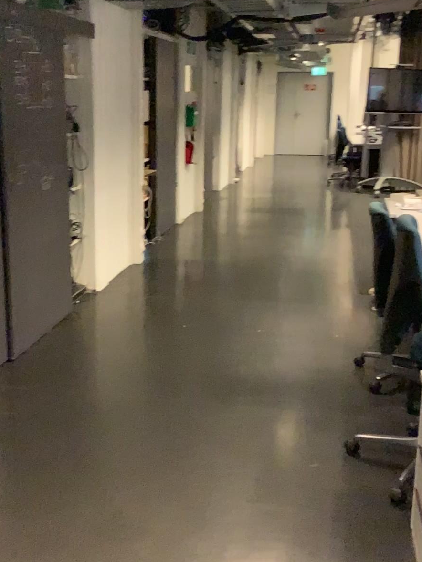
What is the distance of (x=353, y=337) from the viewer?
4889mm

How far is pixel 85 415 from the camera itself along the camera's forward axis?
366 centimetres

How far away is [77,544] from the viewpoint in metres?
2.61

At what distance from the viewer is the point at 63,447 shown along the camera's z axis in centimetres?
332

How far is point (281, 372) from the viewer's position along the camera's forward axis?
168 inches

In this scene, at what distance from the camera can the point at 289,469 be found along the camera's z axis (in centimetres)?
318

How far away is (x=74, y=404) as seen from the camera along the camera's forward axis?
12.4 feet

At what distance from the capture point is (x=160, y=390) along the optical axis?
3985mm

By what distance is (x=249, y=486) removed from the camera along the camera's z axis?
3033mm
